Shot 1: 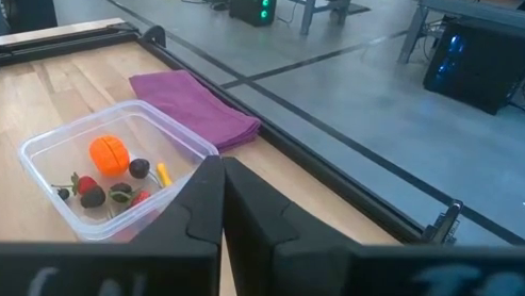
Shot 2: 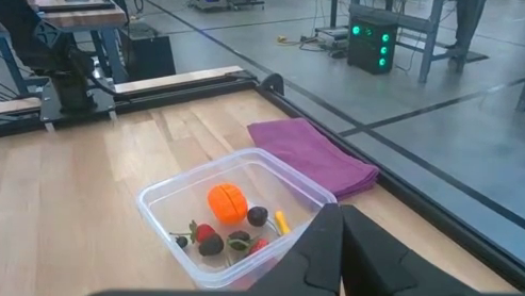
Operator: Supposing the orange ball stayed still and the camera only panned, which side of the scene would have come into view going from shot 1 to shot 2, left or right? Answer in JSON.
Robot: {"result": "left"}
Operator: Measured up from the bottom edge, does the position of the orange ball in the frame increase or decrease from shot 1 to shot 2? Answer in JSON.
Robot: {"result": "decrease"}
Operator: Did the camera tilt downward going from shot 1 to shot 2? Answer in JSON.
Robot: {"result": "no"}
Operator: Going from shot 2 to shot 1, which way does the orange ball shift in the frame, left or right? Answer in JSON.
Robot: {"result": "left"}
